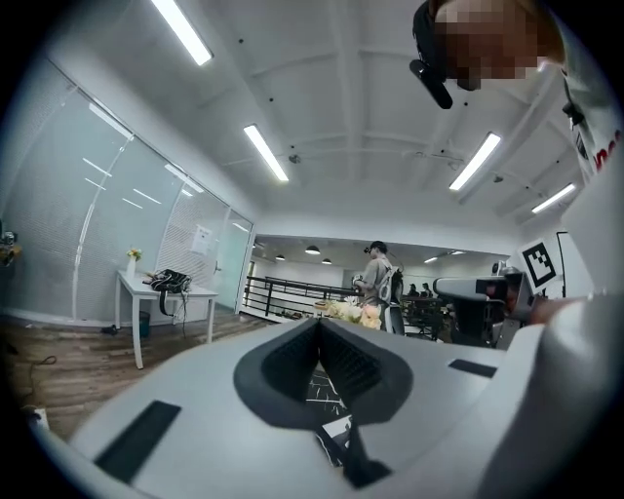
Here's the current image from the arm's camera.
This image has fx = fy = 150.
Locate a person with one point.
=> (x=375, y=274)
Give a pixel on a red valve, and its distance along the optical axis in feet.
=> Red valve not found
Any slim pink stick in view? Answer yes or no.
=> No
